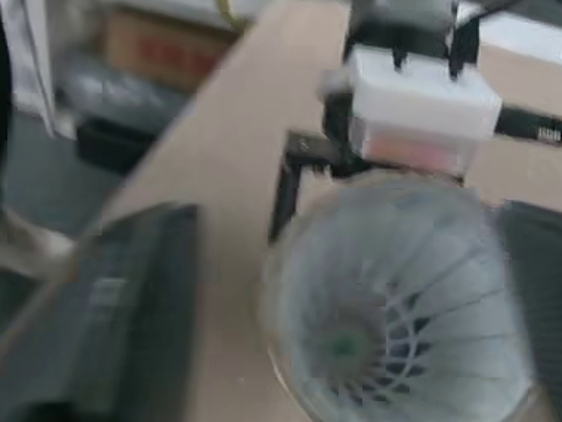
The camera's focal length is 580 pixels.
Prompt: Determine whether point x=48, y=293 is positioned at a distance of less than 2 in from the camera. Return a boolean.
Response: false

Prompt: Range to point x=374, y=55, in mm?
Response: 207 mm

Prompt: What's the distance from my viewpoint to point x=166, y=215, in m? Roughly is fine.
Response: 0.09 m

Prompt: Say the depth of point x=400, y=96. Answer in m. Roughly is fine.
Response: 0.18 m

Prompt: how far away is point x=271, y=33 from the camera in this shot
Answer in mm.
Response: 500 mm

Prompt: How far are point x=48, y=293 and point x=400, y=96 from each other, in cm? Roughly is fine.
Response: 13 cm

